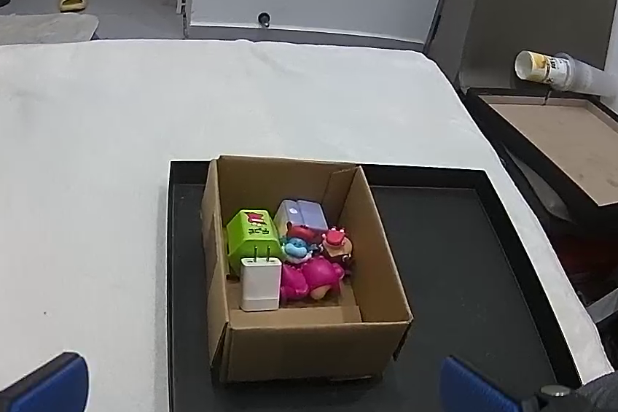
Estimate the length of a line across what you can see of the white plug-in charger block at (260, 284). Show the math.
Real span ≈ 4.8 cm
Opposite edges: (260, 257), (260, 311)
Span in the image = 311 - 257 = 54 px
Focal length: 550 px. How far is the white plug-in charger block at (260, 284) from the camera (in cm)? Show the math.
Depth = focal length × real span / span in the image = 550 × 4.8 / 54 = 48.9 cm
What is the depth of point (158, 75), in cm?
77.3
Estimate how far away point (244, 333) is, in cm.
37.6
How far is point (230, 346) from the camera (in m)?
0.388
